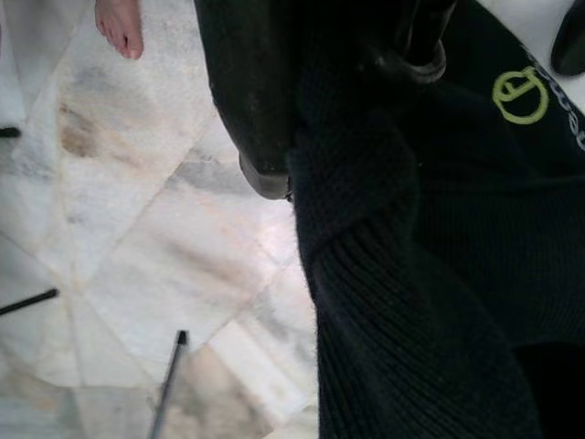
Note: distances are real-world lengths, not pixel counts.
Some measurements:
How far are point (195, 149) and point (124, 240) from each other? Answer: around 27.8 centimeters
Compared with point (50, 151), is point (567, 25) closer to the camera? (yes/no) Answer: yes
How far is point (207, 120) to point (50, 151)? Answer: around 36.7 centimeters
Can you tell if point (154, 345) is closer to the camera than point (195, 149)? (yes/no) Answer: no
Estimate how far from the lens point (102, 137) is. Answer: around 74.5 centimeters
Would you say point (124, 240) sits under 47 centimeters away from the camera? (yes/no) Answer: no
